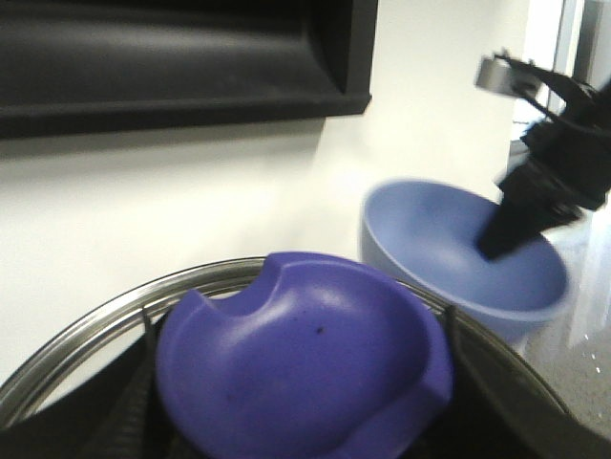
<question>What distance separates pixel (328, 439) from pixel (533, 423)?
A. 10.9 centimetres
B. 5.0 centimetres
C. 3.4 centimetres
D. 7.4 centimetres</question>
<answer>C</answer>
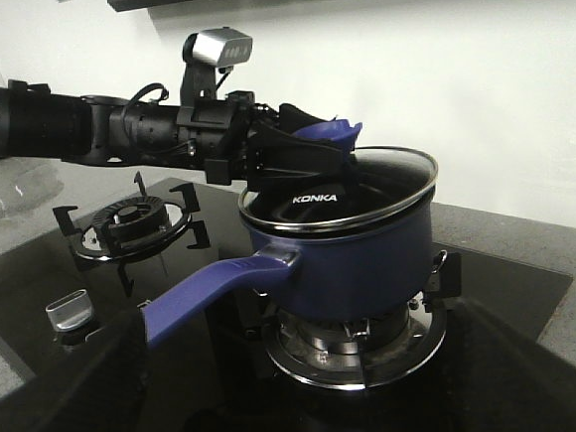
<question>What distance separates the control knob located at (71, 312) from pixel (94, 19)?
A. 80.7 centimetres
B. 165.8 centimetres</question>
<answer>A</answer>
